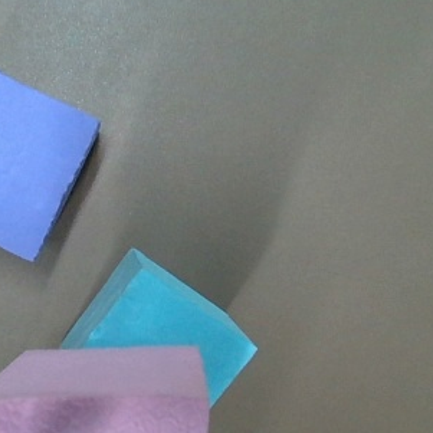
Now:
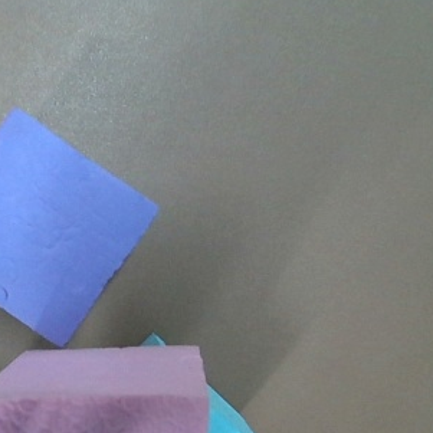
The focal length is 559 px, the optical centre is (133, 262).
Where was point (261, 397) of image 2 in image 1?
[245, 295]
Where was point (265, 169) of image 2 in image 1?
[213, 75]
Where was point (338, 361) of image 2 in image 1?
[313, 250]
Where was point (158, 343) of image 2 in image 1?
[138, 257]
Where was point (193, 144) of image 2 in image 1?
[140, 63]
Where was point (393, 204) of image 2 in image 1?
[346, 90]
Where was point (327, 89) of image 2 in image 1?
out of view
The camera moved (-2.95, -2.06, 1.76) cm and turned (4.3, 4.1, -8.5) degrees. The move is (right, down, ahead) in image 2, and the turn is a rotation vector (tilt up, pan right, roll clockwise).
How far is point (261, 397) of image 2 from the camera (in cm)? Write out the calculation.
Same point in image 1: (245, 295)
Lens distortion: small
Without the rotation = (245, 295) rotated by (-4.3, -4.1, 8.5) degrees = (196, 350)
Parallax in x = 196 − 261 = -65 px
Pixels from centre = 196 − 133 = 63 px
Depth = (focal length × move right − pixels from centre × move ahead) / parallax = (559 × (-2.95) − 63 × 1.76) / (-65) = (-1649.05 − 110.88) / (-65) = -1759.93 / (-65) = 27.1 cm
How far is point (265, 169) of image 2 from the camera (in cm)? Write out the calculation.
Same point in image 1: (213, 75)
Lens distortion: small
Without the rotation = (213, 75) rotated by (-4.3, -4.1, 8.5) degrees = (194, 132)
Parallax in x = 194 − 265 = -71 px
Pixels from centre = 194 − 133 = 61 px
Depth = (focal length × move right − pixels from centre × move ahead) / parallax = (559 × (-2.95) − 61 × 1.76) / (-71) = (-1649.05 − 107.36) / (-71) = -1756.41 / (-71) = 24.7 cm
